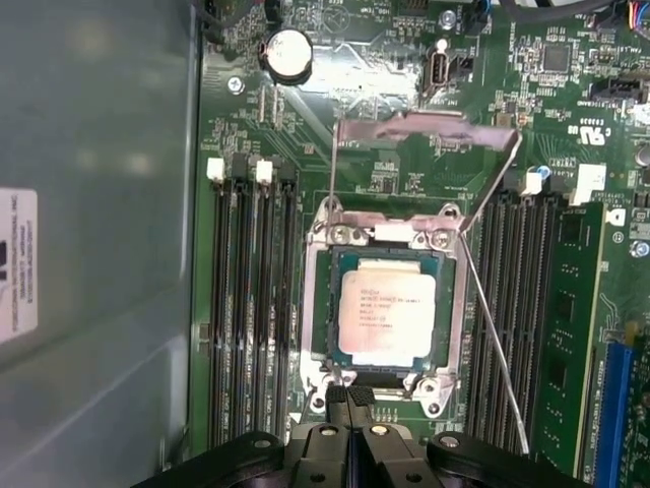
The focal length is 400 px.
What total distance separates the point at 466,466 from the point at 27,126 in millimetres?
126

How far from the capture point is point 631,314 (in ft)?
0.64

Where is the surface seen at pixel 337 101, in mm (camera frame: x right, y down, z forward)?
(7, -69, 186)

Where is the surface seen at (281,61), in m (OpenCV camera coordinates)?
(-0.019, -0.084, 0.179)

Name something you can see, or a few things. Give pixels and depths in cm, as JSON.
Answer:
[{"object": "small square silvery cpu", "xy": [386, 310], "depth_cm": 18.4}, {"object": "square metal-framed socket", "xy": [310, 304], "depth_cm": 19.0}]

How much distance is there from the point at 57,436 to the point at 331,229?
4.88 inches

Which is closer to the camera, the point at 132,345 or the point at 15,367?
the point at 15,367

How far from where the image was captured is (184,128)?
177mm

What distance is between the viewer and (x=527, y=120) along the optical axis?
18.7 centimetres

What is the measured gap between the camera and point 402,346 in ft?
0.61

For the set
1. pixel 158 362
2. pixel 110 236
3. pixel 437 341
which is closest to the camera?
pixel 110 236

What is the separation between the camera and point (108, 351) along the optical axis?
122 millimetres

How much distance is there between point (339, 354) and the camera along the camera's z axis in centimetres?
18.9

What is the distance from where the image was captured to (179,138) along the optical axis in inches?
6.77

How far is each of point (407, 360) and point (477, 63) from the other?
0.466 ft

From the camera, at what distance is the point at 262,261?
0.19 meters

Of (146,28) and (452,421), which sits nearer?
(146,28)

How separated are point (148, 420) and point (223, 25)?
166 millimetres
